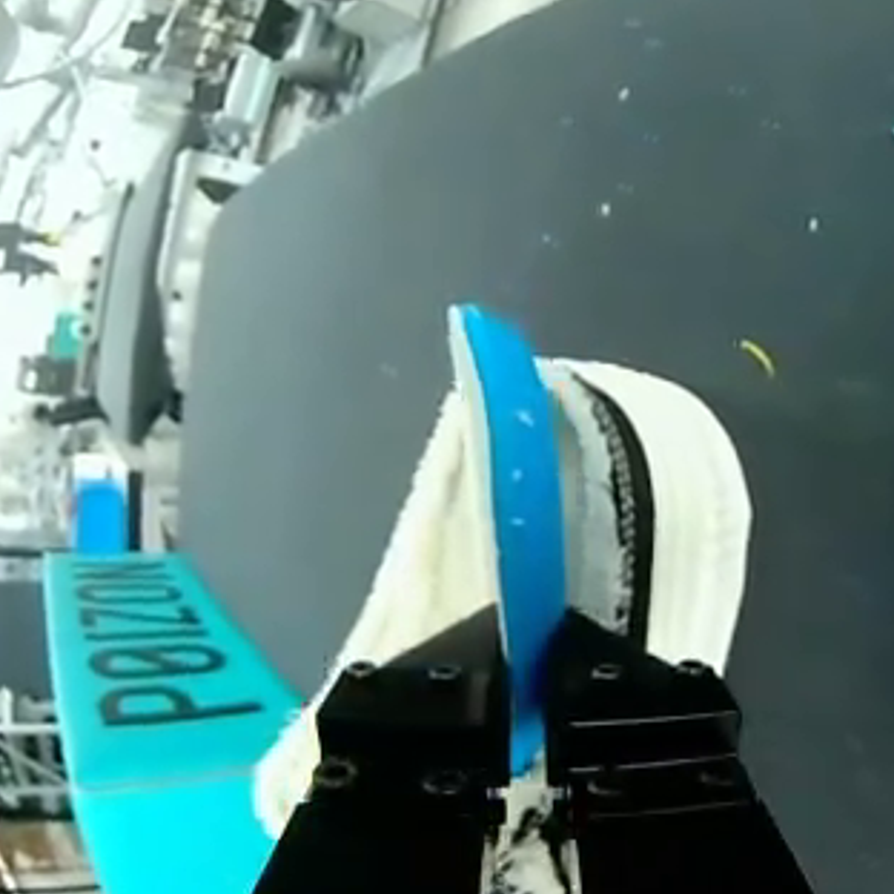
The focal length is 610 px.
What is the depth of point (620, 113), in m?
0.188
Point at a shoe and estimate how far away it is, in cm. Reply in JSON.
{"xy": [694, 531], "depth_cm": 11.7}
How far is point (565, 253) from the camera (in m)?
0.201
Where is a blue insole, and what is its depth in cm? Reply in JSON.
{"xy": [502, 451], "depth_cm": 9.9}
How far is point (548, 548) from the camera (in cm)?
9.7
